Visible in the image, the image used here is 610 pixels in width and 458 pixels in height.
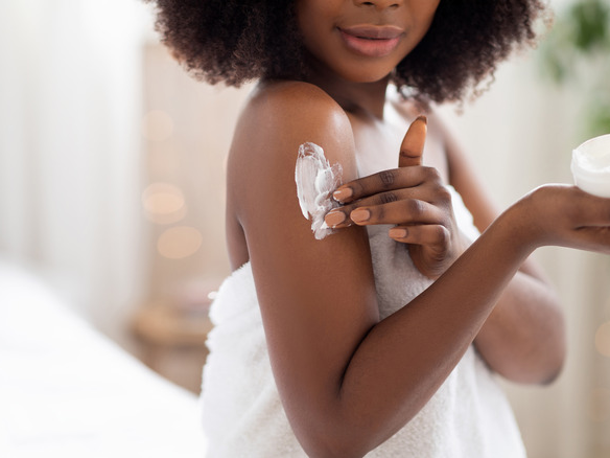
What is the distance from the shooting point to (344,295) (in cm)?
74

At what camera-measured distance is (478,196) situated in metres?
1.22

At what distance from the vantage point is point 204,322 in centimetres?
268

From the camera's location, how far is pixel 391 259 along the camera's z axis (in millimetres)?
844

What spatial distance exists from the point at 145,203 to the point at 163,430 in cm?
170

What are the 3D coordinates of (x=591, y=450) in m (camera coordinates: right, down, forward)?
(1.05, 0.81, 2.93)

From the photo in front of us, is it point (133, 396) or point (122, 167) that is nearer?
point (133, 396)

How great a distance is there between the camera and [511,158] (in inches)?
108

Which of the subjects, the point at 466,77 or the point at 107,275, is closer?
the point at 466,77

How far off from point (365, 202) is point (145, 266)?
238cm

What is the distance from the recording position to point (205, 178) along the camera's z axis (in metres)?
3.02

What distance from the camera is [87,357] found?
1810 millimetres

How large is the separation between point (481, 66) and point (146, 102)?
206 centimetres

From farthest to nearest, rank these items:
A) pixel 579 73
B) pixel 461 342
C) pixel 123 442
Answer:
pixel 579 73 → pixel 123 442 → pixel 461 342

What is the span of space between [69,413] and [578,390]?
1.94 m

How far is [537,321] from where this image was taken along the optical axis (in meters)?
1.04

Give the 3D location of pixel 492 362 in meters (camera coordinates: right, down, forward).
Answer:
(0.24, 0.17, 1.02)

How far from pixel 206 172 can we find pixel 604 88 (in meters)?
1.43

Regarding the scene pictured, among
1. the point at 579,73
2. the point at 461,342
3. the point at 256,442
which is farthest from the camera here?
the point at 579,73

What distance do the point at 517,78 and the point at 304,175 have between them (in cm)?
212

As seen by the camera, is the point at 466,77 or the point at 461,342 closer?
the point at 461,342

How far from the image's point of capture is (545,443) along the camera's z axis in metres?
2.87

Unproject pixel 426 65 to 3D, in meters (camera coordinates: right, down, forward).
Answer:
(0.17, -0.23, 1.14)
